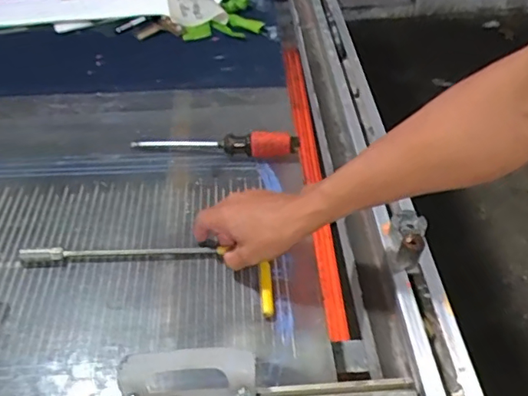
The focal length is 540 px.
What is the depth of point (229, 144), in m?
0.732
